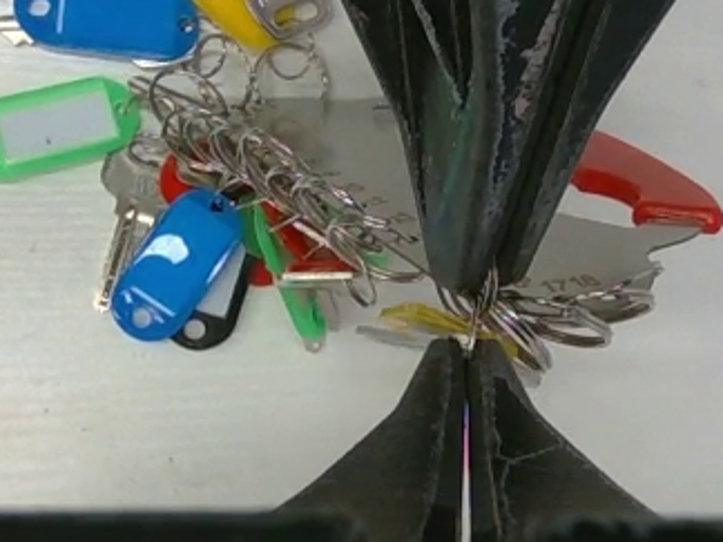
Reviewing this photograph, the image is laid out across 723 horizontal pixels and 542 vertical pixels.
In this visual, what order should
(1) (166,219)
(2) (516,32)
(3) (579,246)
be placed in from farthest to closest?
(1) (166,219) > (3) (579,246) > (2) (516,32)

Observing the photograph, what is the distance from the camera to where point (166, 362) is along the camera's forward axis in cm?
26.6

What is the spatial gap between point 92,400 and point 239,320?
4.7 cm

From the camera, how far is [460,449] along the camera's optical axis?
98 millimetres

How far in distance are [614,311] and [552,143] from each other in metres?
0.05

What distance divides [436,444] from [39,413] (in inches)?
7.61

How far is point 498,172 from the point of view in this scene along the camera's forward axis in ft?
0.41

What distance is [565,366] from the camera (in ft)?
0.94

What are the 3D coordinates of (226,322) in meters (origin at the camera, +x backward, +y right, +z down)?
(-0.265, -0.039, 0.015)

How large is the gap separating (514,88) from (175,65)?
165mm

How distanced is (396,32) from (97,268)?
15.0 cm

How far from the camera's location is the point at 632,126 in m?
0.29

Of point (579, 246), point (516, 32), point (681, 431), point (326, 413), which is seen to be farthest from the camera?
point (681, 431)

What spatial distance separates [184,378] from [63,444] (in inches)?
1.48

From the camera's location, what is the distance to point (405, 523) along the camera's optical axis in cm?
7.4

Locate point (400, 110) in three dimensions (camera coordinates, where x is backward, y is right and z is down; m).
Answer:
(-0.143, 0.007, -0.026)

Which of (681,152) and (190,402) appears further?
(681,152)

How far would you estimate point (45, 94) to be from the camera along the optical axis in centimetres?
25.4

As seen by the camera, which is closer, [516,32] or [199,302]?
[516,32]

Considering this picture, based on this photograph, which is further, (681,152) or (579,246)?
(681,152)

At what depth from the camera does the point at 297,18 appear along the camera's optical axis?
26.3cm

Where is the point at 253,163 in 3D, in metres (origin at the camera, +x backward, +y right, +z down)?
(-0.233, -0.028, -0.028)

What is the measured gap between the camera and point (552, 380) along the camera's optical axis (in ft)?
0.94
